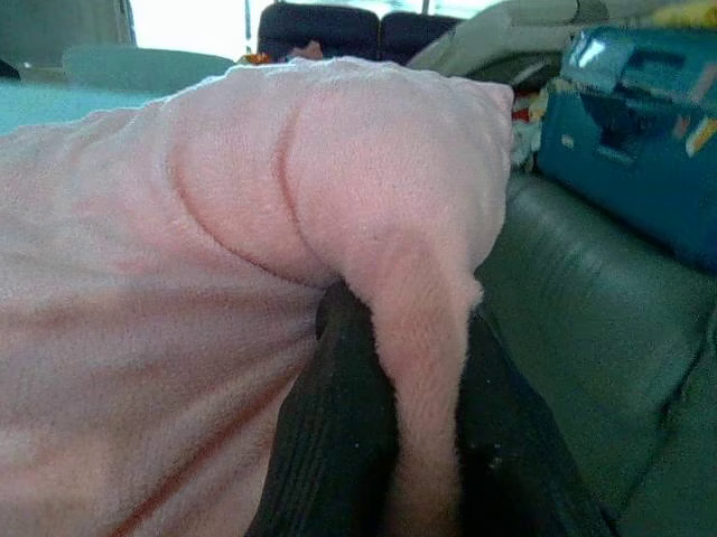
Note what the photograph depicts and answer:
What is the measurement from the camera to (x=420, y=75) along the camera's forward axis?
0.104m

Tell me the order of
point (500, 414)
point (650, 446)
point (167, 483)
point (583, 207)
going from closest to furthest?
point (500, 414) → point (167, 483) → point (650, 446) → point (583, 207)

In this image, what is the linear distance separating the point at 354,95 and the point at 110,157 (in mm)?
72

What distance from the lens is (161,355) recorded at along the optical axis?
0.090 meters

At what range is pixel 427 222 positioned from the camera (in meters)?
0.068

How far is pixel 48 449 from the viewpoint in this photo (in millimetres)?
79

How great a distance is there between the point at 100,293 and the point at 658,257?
26.13 inches

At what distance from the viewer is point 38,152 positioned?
0.451 feet

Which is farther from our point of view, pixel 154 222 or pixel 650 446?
pixel 650 446

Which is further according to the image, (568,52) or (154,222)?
(568,52)

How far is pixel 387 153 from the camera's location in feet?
0.250

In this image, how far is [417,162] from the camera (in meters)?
0.074

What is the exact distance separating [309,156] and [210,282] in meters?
0.035

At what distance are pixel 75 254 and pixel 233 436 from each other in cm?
5.6

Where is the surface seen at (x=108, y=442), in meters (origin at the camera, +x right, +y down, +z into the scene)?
(-0.044, 0.031, 0.080)

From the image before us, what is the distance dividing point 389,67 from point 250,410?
0.080 m

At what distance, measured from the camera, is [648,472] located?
578 millimetres

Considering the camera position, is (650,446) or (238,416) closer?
(238,416)

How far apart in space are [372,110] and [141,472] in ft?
0.250

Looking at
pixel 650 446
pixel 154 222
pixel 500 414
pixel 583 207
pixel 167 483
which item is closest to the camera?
pixel 500 414

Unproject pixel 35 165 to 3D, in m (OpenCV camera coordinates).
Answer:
(-0.095, -0.029, 0.133)

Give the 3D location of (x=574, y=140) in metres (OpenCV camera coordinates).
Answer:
(0.406, -0.238, 0.866)

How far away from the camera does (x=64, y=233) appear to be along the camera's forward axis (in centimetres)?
10.9
